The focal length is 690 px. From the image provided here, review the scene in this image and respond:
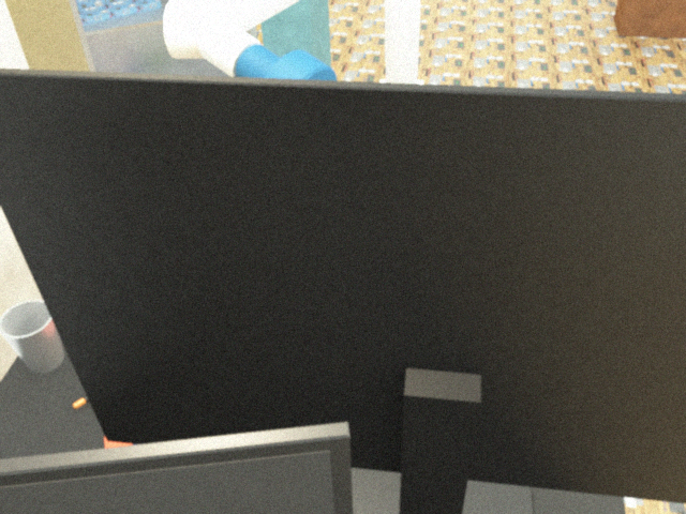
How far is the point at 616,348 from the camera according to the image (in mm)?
477

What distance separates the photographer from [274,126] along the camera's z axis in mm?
396

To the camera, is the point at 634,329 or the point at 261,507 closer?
the point at 261,507

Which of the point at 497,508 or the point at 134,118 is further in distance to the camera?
the point at 497,508

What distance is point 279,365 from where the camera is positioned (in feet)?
1.78

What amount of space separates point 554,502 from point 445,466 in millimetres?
246

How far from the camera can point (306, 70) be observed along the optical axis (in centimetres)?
64.6

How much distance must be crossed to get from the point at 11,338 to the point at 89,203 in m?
0.46

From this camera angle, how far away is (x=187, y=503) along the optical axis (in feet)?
1.03

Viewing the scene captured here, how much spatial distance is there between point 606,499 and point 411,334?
1.275 feet

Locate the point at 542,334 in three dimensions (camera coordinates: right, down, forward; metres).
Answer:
(0.139, 0.054, 0.478)

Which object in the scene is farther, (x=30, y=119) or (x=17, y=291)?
(x=17, y=291)

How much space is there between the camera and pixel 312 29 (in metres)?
2.07

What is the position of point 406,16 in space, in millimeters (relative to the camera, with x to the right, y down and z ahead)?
(81, -306, 877)

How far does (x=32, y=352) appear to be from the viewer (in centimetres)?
85.3

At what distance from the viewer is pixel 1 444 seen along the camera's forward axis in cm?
80.9

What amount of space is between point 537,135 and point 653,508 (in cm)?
138.1
